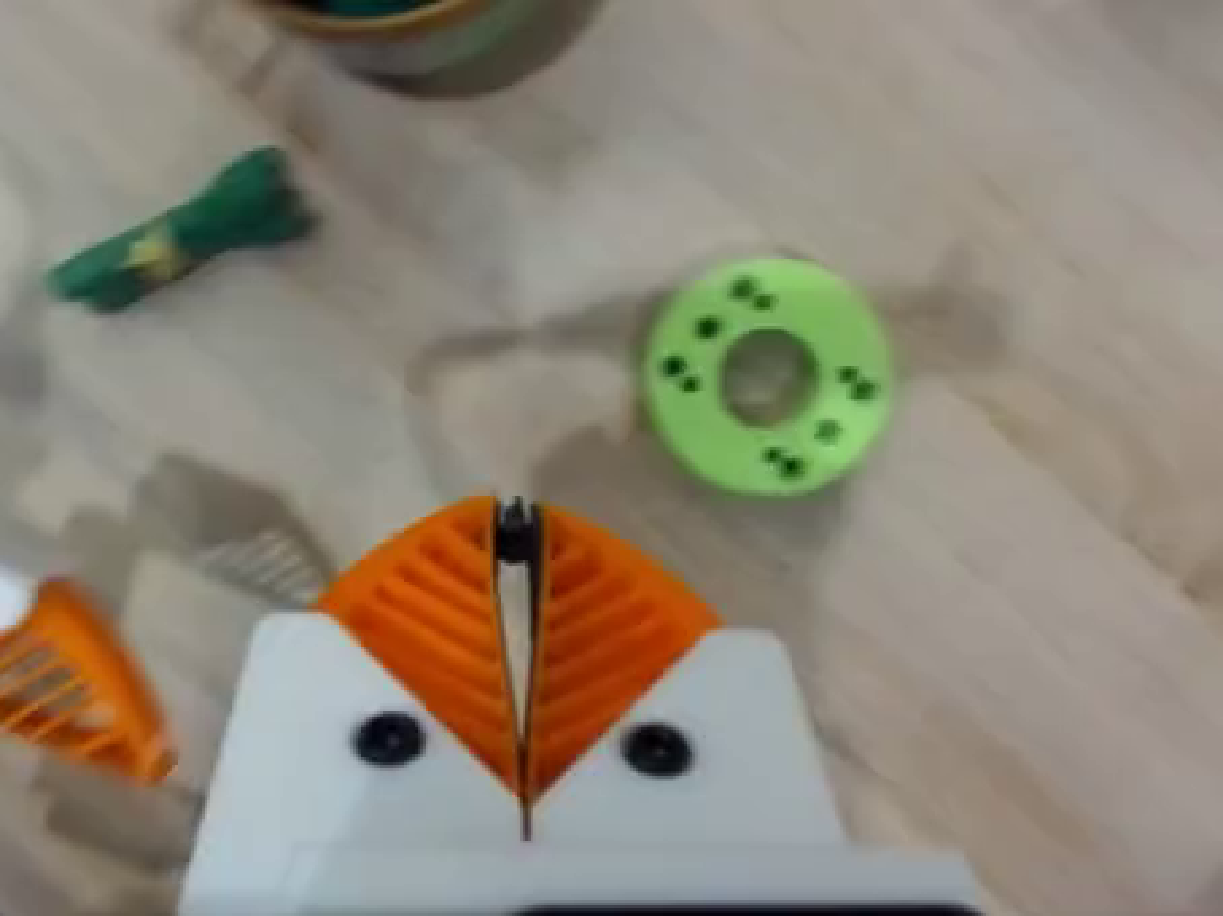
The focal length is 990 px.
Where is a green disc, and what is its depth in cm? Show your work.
Location: (763, 295)
Edges: (642, 377), (893, 377)
Apparent size = 893 − 642 = 251 px
True size ≈ 9.0 cm
Depth = focal length × true size / apparent size = 990 × 9.0 / 251 = 35.5 cm
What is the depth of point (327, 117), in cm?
37.9
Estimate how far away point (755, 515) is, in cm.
38.7
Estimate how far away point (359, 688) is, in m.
0.152
